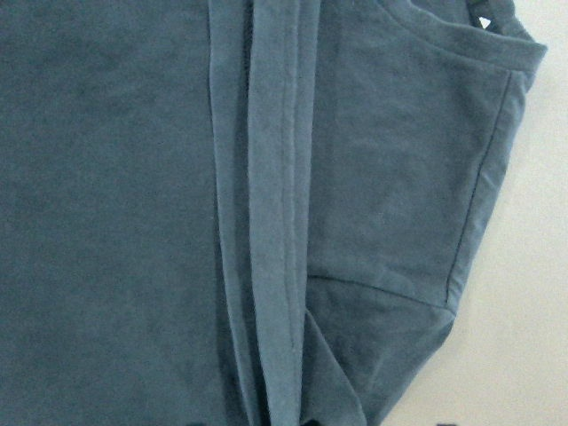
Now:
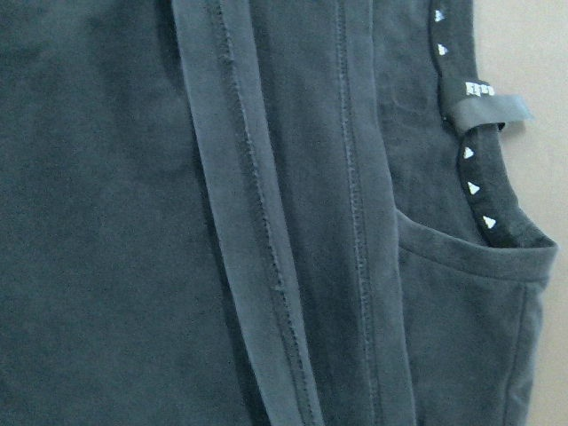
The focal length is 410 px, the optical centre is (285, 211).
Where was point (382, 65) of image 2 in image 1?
out of view
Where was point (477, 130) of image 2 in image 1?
out of view
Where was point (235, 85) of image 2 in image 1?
out of view
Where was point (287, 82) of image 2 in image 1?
out of view
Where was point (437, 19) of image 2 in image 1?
out of view
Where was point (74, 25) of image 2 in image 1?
out of view
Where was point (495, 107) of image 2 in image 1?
out of view
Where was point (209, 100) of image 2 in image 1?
out of view
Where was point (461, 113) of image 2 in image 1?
out of view
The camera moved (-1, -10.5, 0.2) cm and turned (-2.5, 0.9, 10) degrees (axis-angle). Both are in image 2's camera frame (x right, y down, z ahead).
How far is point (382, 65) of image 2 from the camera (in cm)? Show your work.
Match in image 1: out of view, so can't triangulate
Depth by eye ≈ 21.1 cm
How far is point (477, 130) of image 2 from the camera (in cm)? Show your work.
Match in image 1: out of view, so can't triangulate
Depth by eye ≈ 20.7 cm
